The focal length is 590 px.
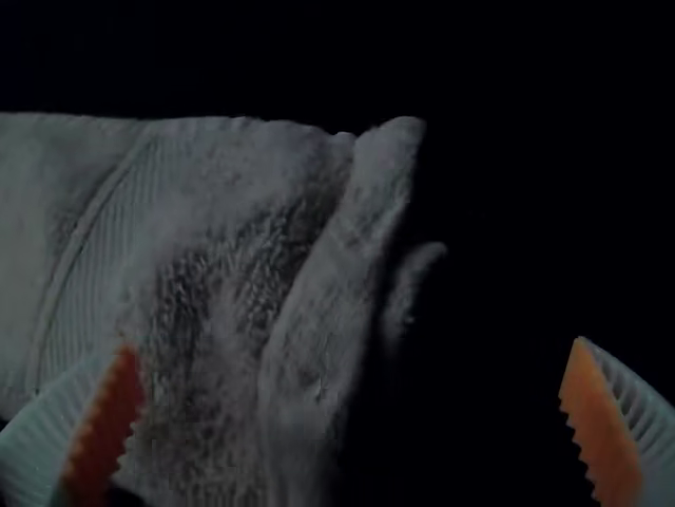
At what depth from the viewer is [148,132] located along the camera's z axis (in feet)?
0.581

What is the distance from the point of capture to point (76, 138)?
183 millimetres

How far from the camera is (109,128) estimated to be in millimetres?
182

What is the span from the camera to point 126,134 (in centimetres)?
17.9

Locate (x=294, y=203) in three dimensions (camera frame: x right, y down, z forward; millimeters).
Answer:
(-13, -16, 151)

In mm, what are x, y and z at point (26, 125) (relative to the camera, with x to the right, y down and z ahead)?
(-126, -56, 190)

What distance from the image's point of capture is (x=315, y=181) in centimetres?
15.3

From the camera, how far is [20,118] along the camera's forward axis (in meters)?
0.192

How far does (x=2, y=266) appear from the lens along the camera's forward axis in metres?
0.180

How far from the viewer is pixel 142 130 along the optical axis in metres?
0.178

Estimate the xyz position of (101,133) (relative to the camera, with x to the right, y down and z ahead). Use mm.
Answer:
(-85, -46, 182)

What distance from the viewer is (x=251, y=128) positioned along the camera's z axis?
165mm
